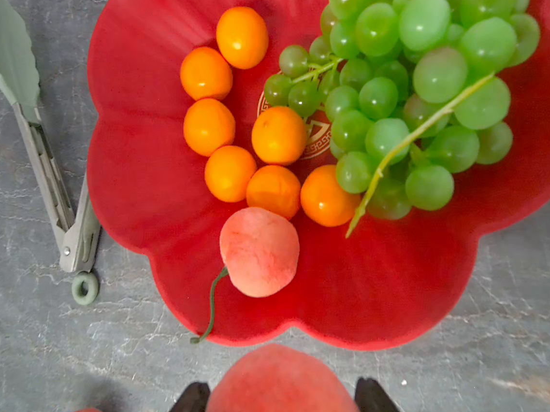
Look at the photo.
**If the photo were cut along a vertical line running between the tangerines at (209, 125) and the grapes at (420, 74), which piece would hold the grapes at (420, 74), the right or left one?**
right

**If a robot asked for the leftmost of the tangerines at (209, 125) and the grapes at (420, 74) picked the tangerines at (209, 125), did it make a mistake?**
no

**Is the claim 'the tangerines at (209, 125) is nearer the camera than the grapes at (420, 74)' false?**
yes

